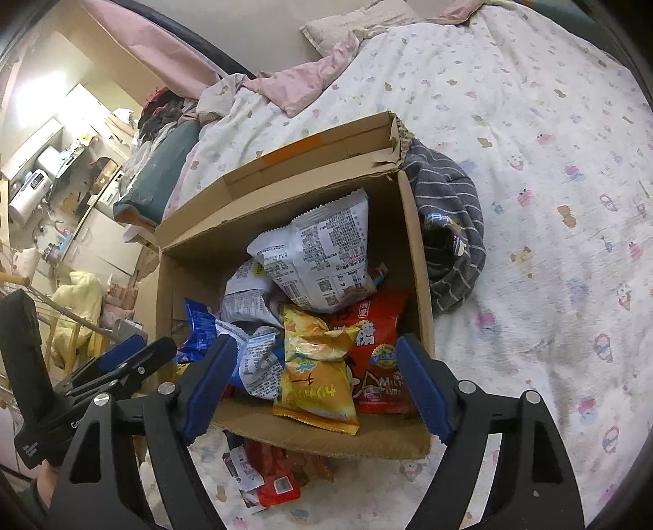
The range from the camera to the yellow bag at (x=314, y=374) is 170 millimeters.
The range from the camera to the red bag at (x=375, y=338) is 196 millimeters.
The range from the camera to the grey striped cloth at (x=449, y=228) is 187 millimeters.
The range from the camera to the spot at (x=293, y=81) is 631 millimeters.
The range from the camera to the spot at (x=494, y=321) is 183 millimeters.
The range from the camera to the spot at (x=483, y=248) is 181 millimeters.
